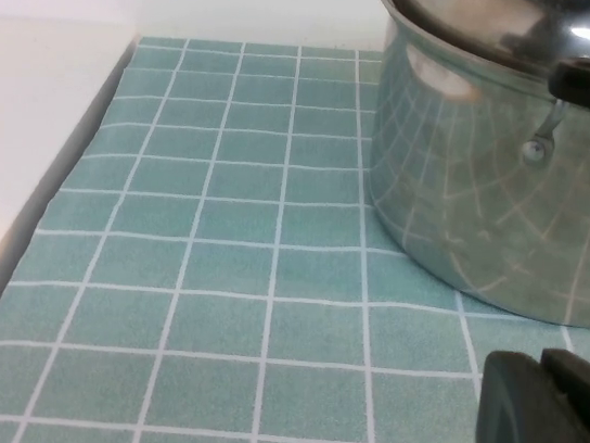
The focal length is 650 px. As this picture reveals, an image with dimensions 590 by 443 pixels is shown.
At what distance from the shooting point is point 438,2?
0.753 ft

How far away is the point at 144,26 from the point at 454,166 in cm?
30.2

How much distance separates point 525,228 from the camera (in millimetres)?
234

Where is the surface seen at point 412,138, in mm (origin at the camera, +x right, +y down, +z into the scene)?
(45, -32, 254)

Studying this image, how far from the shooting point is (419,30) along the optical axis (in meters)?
0.225

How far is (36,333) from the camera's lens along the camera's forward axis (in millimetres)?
246

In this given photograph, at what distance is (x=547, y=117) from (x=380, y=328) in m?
0.100

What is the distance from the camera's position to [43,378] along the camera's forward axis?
23.0cm

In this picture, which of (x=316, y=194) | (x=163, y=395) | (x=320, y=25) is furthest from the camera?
(x=320, y=25)

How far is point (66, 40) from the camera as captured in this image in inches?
17.27

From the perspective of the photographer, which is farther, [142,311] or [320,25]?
[320,25]

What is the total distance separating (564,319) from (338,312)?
0.086m

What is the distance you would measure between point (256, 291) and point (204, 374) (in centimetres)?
4.5

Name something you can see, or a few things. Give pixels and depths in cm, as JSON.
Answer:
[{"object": "pot", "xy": [499, 203], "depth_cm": 23.4}]

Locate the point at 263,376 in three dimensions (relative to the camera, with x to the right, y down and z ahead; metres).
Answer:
(-0.012, 0.056, 0.236)

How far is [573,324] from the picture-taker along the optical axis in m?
0.257

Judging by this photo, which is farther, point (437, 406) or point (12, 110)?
point (12, 110)

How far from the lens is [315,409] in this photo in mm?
226
